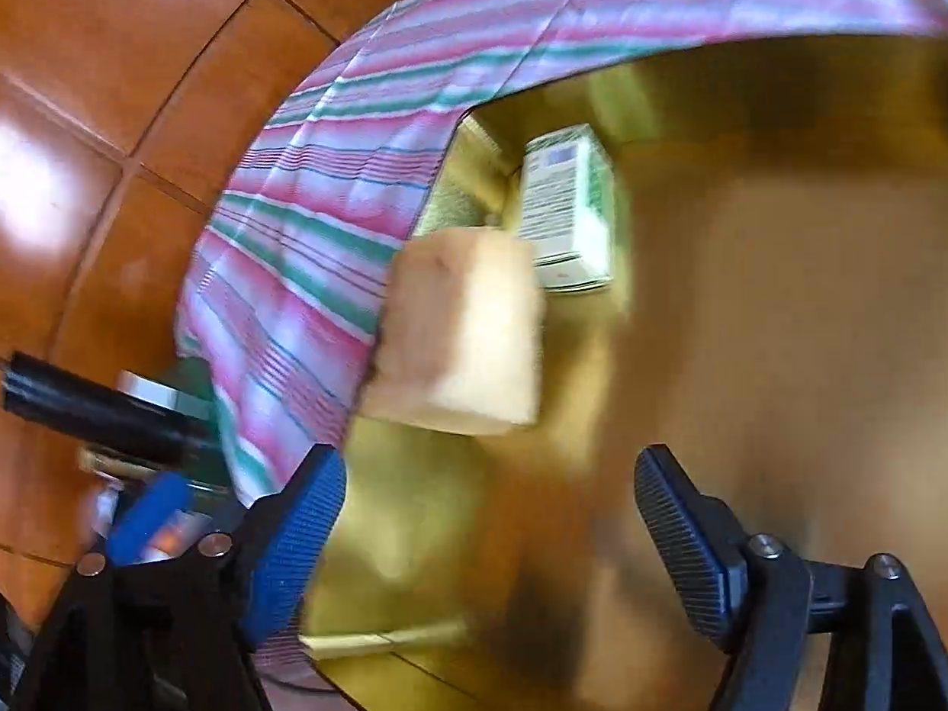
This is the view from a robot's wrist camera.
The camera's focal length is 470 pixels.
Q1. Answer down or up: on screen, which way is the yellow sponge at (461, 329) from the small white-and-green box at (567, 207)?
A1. down

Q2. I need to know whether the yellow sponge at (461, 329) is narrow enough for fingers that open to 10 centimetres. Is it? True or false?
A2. true

